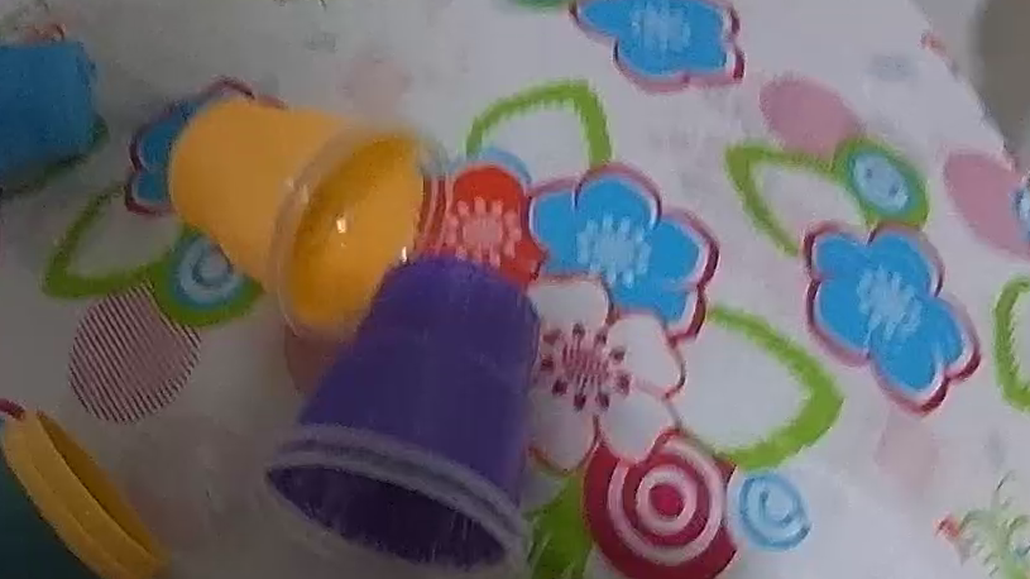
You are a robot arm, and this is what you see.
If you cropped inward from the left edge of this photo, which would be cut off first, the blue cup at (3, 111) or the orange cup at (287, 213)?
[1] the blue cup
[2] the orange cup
[1]
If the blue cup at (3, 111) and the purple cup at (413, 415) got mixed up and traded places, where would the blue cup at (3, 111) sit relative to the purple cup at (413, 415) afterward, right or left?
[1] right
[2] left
[1]
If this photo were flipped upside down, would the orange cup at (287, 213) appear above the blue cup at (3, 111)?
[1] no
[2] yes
[2]
